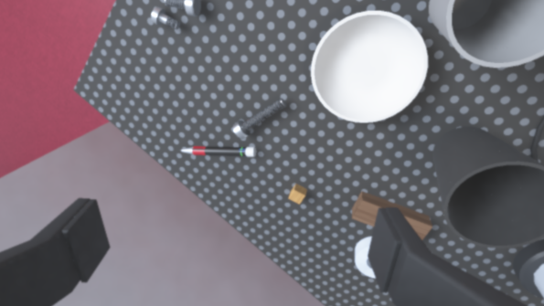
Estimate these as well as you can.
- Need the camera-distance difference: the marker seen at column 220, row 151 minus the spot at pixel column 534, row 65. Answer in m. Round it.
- around 0.12 meters
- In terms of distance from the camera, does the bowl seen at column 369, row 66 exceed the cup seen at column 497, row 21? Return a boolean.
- true
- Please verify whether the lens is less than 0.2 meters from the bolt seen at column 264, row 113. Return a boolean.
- false
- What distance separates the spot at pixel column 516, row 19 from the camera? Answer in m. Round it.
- around 0.24 meters
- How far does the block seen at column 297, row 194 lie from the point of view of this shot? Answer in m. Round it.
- around 0.40 meters
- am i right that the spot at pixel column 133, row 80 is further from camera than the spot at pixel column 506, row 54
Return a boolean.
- true
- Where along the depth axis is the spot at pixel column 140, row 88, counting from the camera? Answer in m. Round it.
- around 0.41 meters
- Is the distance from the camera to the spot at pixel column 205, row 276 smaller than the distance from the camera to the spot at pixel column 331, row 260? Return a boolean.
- false
